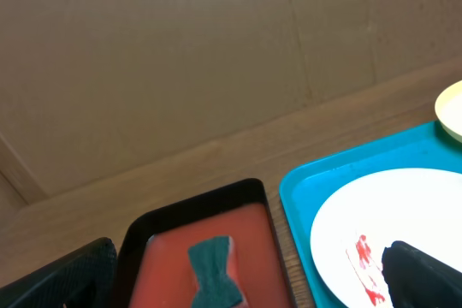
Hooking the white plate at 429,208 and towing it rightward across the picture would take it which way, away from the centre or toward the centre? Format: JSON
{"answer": "away from the centre"}
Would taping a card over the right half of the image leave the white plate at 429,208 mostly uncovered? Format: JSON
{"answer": "no"}
